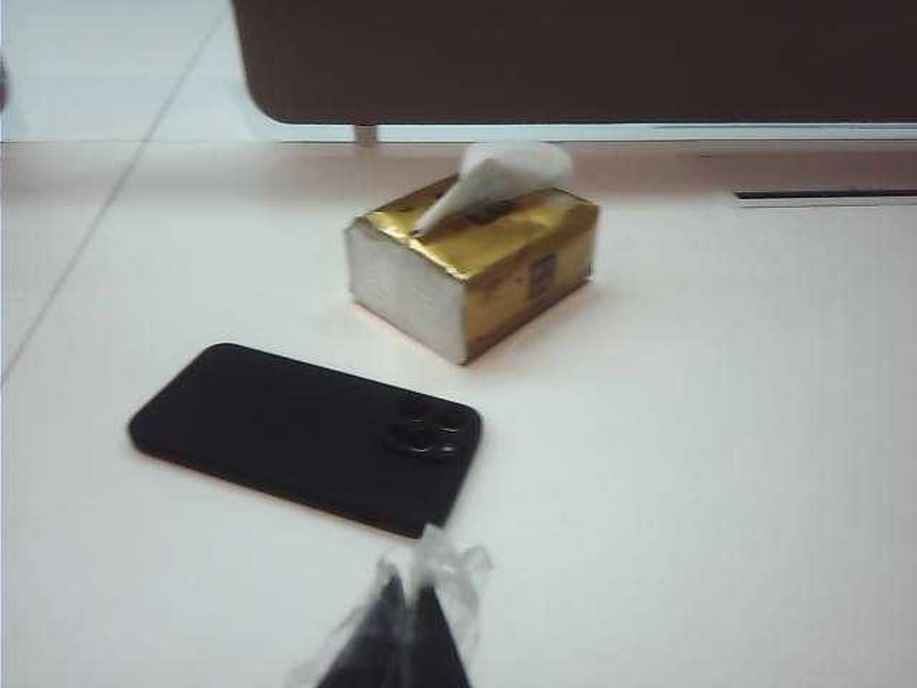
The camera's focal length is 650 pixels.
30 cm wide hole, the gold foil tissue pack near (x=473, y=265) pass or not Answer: Yes.
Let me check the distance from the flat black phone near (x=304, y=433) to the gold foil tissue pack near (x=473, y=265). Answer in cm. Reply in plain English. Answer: Going straight from the flat black phone near (x=304, y=433) to the gold foil tissue pack near (x=473, y=265) covers 12.4 cm.
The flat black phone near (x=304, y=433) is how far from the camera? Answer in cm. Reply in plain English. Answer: The range from the camera to the flat black phone near (x=304, y=433) is 31.6 cm.
